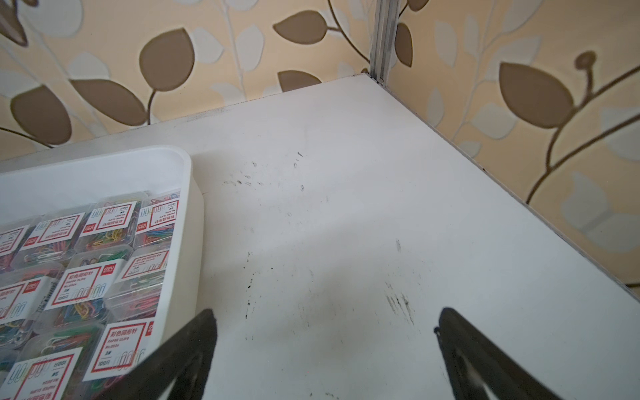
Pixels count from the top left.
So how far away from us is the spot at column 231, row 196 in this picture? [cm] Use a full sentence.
The spot at column 231, row 196 lies at roughly 31.0 cm from the camera.
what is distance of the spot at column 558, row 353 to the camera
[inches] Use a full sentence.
The estimated depth of the spot at column 558, row 353 from the camera is 7.3 in.
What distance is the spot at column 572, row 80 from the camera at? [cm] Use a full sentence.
The range from the camera to the spot at column 572, row 80 is 25.8 cm.
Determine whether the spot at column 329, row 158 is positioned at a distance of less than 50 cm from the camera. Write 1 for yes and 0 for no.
1
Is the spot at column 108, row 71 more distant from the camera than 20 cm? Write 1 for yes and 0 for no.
1
